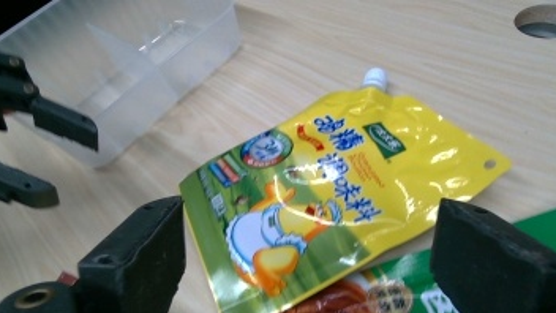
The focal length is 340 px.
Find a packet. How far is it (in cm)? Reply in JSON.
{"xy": [323, 193], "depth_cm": 23.6}
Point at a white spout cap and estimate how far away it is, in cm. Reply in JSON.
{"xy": [376, 79], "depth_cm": 28.4}
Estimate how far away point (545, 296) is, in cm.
6.2
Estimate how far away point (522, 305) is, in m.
0.066
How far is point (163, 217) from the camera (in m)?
0.083
